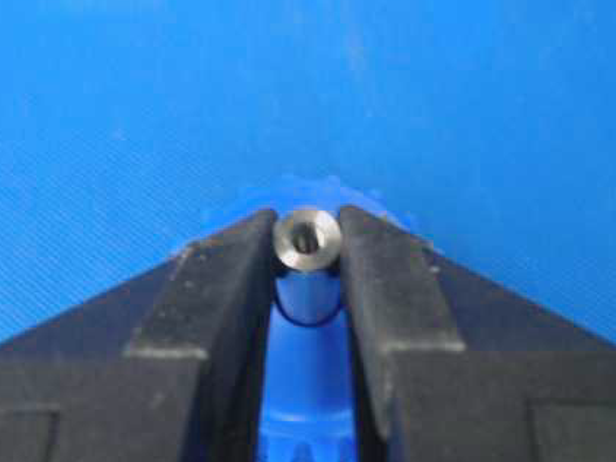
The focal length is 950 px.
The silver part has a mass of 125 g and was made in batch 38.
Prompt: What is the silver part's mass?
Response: 125 g

Prompt: More than 200 millimetres between the camera and the pin at pixel (305, 241)? Return JSON.
Response: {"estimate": false}

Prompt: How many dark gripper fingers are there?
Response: There are two dark gripper fingers.

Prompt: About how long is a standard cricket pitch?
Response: About 20 metres

Prompt: Calculate the distance from the pin at pixel (305, 241) to the blue gear at pixel (305, 423). (in millimetres) Return JSON.
Response: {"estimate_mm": 36}

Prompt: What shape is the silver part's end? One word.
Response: Round

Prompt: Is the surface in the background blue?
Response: Yes, it's blue.

